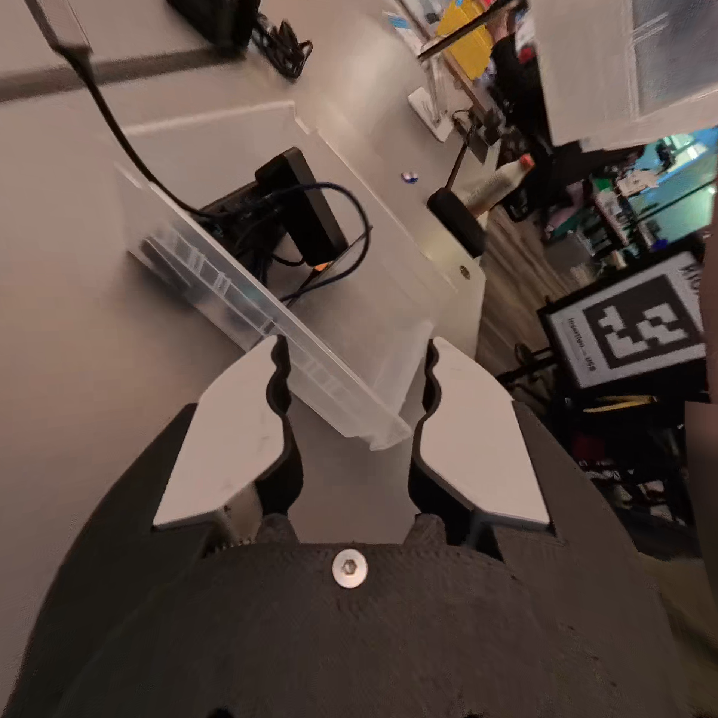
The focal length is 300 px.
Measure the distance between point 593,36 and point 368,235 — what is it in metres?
0.206

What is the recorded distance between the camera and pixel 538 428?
0.081 meters

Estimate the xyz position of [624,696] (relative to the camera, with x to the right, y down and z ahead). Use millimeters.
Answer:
(34, 43, 38)

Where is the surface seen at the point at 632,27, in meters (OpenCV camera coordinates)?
(0.178, -0.216, 0.197)

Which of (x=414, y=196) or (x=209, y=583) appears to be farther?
(x=414, y=196)

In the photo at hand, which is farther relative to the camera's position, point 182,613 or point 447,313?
point 447,313

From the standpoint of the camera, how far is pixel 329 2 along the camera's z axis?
31.59 inches

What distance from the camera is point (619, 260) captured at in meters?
3.790

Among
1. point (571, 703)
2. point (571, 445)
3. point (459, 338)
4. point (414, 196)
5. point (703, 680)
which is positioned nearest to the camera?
point (571, 703)

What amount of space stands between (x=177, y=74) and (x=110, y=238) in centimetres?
26.8

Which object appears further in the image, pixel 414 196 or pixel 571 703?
pixel 414 196

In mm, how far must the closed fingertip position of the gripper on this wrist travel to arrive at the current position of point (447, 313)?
434

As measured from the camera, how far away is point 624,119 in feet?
0.768

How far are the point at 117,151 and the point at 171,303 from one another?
16.2 centimetres

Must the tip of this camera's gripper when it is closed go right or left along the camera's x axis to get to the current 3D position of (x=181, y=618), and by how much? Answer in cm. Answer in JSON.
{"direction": "left", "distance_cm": 2.6}

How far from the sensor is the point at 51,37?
0.149 meters

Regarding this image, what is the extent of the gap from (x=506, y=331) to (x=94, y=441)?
2.543 m

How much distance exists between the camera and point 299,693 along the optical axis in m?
0.038

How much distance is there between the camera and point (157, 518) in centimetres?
6.1

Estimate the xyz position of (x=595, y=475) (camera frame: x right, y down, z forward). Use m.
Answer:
(1.445, 0.715, 1.844)

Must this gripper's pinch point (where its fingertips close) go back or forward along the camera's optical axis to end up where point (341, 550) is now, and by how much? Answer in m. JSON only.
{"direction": "back", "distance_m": 0.092}

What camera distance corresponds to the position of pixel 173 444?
0.077m

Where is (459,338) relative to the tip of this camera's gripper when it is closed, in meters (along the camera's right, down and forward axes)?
(0.178, -0.028, 0.390)

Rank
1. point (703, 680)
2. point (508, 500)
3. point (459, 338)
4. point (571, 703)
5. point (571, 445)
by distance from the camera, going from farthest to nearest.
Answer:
point (571, 445) > point (459, 338) > point (703, 680) > point (508, 500) > point (571, 703)

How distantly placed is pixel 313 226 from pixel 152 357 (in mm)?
194

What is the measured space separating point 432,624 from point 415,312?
38.9 centimetres

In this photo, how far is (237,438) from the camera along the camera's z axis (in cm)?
7.8
